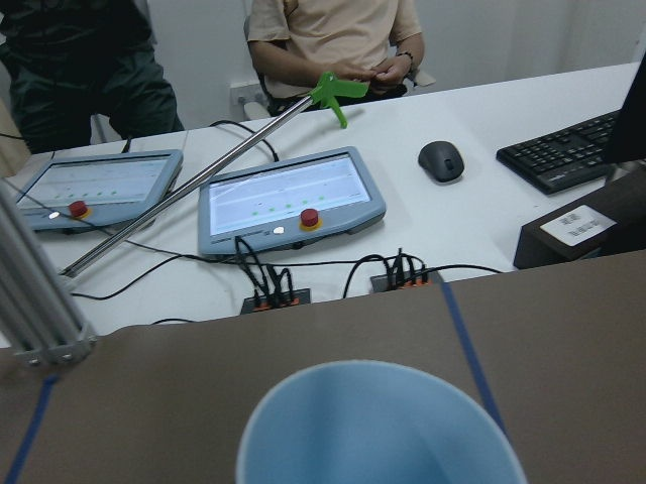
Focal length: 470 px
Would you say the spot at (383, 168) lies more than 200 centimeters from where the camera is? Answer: Nope.
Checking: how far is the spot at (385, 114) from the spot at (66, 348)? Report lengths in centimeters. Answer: 80.0 centimeters.
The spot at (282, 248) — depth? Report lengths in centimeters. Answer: 72.0 centimeters.
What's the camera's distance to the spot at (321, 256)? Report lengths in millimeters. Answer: 705 millimeters.
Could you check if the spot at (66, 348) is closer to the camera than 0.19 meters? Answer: Nope.
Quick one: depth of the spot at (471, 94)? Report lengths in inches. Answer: 42.0 inches.
